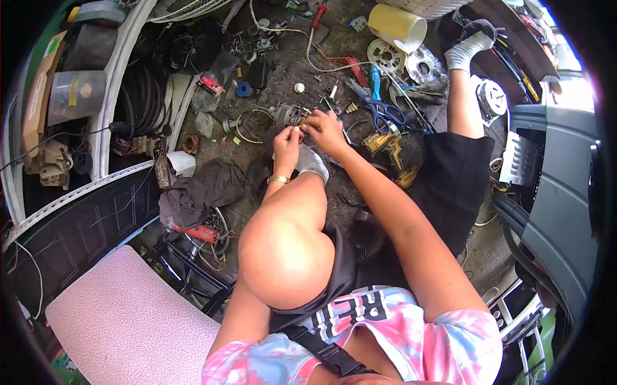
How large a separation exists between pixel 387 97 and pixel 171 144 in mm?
810

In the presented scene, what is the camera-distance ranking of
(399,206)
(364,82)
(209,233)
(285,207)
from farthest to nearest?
(209,233)
(364,82)
(399,206)
(285,207)

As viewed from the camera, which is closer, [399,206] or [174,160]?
[399,206]

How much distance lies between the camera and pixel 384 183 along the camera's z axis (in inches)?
14.14

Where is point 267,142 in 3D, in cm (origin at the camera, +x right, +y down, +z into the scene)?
(-9.6, -14.4, 54.9)

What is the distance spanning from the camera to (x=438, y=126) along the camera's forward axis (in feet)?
1.61

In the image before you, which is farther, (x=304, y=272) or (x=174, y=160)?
(x=174, y=160)

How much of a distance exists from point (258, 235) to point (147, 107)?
0.64 meters

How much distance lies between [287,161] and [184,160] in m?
0.48

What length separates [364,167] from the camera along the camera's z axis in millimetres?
383

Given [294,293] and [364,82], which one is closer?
[294,293]

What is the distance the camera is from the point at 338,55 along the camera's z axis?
50.1 cm

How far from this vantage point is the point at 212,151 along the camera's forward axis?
71.1cm

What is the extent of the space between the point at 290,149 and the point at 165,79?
578 millimetres

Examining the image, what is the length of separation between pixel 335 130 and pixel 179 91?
1.955 ft

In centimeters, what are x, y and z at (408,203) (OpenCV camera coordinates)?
(18.9, 1.9, 31.5)

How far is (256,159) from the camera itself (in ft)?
2.14

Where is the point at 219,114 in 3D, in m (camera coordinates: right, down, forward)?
(-0.296, -0.289, 0.641)

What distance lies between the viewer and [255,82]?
56.3cm

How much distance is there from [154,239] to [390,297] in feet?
4.73

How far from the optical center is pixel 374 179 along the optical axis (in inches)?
14.59

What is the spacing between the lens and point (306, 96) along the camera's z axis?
0.57 m

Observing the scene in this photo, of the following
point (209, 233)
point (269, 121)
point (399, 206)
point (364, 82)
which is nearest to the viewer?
point (399, 206)
